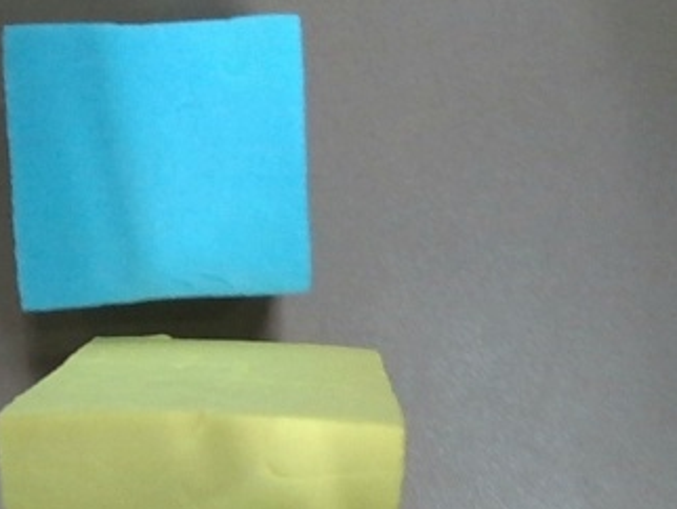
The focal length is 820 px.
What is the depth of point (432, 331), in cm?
23.4
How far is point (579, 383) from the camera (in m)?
0.24
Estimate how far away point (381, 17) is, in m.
0.23
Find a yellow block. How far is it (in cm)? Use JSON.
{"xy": [202, 489], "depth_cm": 12.4}
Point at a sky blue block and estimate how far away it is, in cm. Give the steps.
Location: (154, 135)
Endpoints: (10, 169), (306, 156)
Span in pixels = √((306 - 10)² + (169 - 156)²) = 296 px
Physical span ≈ 6.2 cm
Depth = focal length × physical span / span in pixels = 820 × 6.2 / 296 = 17.2 cm
